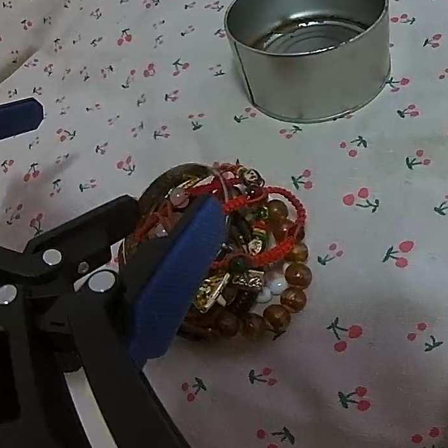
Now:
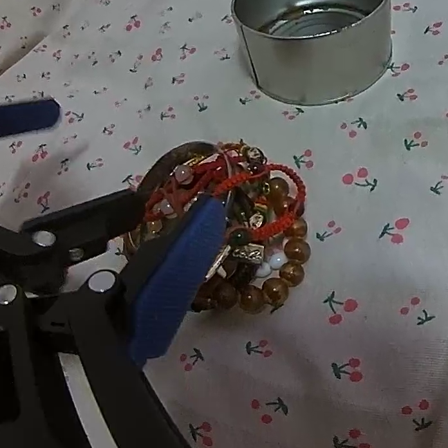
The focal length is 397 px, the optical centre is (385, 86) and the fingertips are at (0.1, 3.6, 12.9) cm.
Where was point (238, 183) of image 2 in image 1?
[236, 207]
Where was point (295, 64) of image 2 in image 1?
[292, 80]
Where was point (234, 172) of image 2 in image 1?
[231, 196]
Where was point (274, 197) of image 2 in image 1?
[273, 220]
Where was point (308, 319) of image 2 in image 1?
[312, 346]
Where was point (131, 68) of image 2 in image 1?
[123, 84]
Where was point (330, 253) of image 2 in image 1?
[333, 278]
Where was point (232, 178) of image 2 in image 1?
[229, 202]
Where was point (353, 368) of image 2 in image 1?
[360, 397]
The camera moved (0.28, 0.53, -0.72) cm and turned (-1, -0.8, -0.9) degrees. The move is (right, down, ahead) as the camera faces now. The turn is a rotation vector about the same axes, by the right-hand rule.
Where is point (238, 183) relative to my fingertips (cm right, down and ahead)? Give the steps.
In image 1: (236, 207)
Lens distortion: too large to triangulate
Depth ≈ 16.9 cm
Right of the camera ≈ -6.7 cm
Down from the camera ≈ 4.4 cm
Offset = (right, down, depth) - fingertips = (-6.7, 4.4, 16.9) - (0.1, 3.6, 12.9) = (-6.8, 0.8, 4.0) cm
Between the fingers? no
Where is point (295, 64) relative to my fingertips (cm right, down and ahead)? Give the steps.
In image 1: (292, 80)
Lens distortion: small
Corrected for the turn = (292, 80) rotated by (1, 0.8, 0.9) degrees = (298, 72)
Parallax in y = 72 - 64 = 8 px, too small to triangulate
Depth ≈ 21.6 cm
Right of the camera = (x - centre x) * depth / focal length = (295 - 385) * 21.6 / 397 = -4.9 cm
Down from the camera = (y - centre y) * depth / focal length = (64 - 86) * 21.6 / 397 = -1.2 cm
Offset = (right, down, depth) - fingertips = (-4.9, -1.2, 21.6) - (0.1, 3.6, 12.9) = (-5.0, -4.8, 8.7) cm
Between the fingers? no
